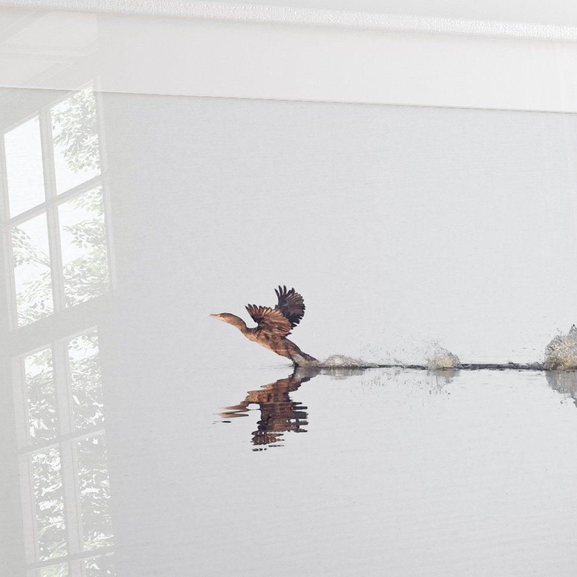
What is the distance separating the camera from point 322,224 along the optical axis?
4.38 ft

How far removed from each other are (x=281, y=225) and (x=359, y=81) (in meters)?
0.19

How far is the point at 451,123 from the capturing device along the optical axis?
140cm

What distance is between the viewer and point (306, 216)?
1.33 metres

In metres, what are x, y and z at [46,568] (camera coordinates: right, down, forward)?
(-0.24, 0.28, 1.18)

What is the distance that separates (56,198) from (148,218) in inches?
3.8

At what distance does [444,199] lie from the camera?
1.39 m

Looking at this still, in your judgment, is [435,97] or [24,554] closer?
[24,554]

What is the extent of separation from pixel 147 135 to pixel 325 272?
240 mm

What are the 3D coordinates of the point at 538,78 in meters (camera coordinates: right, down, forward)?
(0.29, -0.24, 1.44)

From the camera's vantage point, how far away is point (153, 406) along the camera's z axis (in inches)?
49.1

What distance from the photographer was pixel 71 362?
4.02ft

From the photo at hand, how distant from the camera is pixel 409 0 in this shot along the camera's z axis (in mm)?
1421

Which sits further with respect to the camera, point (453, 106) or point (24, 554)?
point (453, 106)

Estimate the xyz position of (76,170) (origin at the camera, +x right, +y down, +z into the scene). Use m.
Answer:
(-0.22, -0.12, 1.26)

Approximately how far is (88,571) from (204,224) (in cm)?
38

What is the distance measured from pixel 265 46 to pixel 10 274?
1.23 ft

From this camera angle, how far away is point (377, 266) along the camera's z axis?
4.42 ft

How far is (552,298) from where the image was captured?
1.41 meters

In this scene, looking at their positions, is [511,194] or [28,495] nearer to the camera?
[28,495]

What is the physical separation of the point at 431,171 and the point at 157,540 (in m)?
0.51
